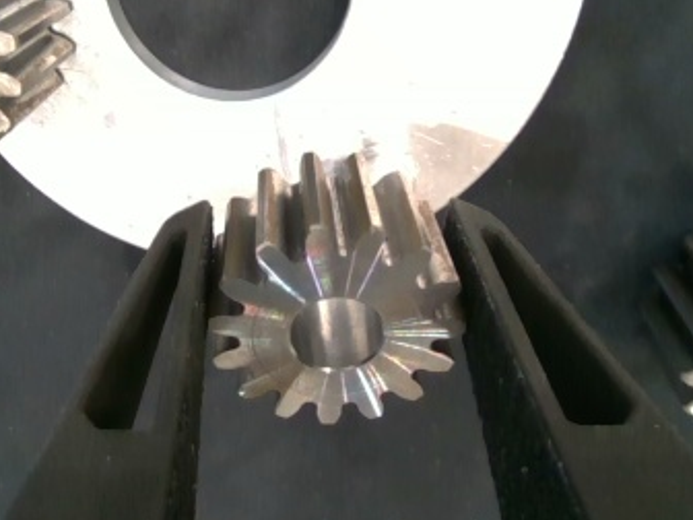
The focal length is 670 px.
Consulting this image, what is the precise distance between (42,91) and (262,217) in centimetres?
6.2

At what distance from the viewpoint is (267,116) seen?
0.484 ft

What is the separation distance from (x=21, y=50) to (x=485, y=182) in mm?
106

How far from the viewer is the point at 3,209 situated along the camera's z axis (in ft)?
0.55

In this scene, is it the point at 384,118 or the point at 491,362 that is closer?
the point at 491,362

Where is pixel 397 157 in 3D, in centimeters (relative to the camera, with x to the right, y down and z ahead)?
(1.1, -2.3, 15.2)

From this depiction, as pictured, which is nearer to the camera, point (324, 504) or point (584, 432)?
point (584, 432)

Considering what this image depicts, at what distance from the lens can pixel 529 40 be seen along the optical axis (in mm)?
138

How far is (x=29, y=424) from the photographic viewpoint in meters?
0.21

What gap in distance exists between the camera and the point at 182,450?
7.7 centimetres

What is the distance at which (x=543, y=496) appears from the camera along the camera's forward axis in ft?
0.26

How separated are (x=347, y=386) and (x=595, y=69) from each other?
89 mm

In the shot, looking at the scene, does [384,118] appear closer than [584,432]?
No

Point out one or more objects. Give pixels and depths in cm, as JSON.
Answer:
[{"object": "disc", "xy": [502, 25], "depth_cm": 13.7}, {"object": "gear", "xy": [333, 320], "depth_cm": 10.6}]

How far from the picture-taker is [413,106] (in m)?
0.15

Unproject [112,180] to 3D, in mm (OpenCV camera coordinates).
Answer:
(-57, -19, 156)

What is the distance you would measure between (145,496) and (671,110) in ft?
0.45

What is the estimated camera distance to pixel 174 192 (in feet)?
0.52
